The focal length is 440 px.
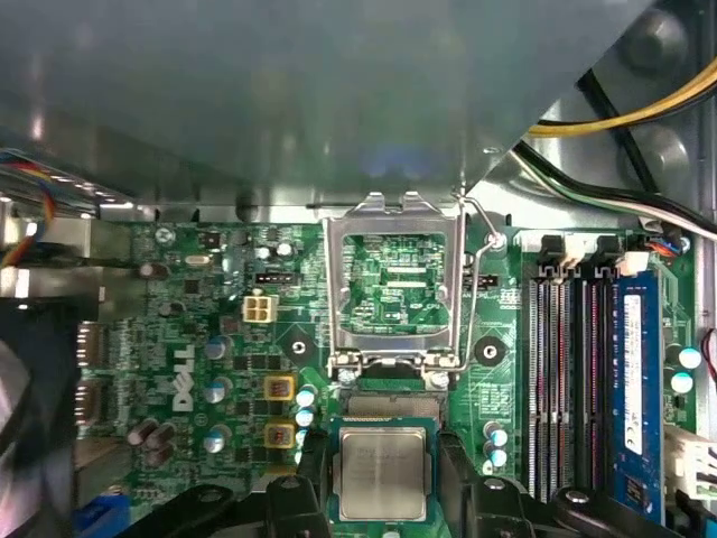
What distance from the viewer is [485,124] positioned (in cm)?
9.4

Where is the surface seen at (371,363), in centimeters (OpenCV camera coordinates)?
(0.5, 3.4, 17.1)

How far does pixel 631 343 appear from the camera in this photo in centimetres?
15.3

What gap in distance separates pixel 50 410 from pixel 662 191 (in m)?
0.235

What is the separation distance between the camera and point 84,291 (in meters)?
0.150

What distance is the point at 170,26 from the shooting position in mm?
61

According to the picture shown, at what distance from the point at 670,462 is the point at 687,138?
0.430 feet

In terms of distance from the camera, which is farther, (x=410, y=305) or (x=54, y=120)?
(x=410, y=305)

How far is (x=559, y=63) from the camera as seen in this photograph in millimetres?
68

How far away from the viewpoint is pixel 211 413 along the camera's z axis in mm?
176

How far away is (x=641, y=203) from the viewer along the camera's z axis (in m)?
0.170

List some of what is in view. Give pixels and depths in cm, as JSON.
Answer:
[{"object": "blue stick", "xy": [633, 392], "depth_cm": 15.1}, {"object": "cpu", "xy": [383, 472], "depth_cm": 15.0}]

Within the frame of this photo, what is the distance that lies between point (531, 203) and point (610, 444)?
9.8cm

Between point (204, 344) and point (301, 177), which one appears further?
point (204, 344)

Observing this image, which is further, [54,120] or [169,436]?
[169,436]

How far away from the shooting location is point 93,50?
0.221 feet

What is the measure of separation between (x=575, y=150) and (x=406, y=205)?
0.294 feet

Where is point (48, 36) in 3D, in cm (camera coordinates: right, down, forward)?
(-4.5, -3.5, 6.4)
